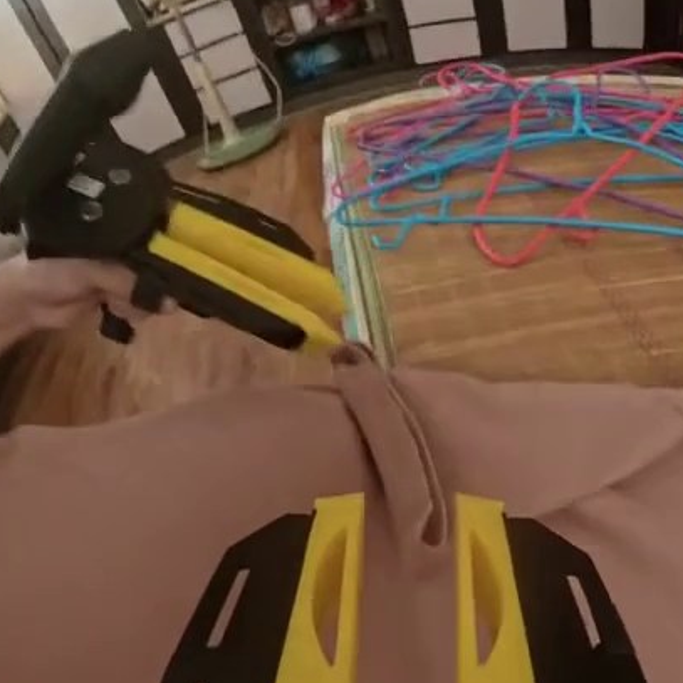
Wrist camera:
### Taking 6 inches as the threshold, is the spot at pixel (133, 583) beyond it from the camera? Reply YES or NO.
YES

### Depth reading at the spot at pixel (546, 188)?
about 17.0 inches

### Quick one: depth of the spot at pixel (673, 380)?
about 9.9 inches

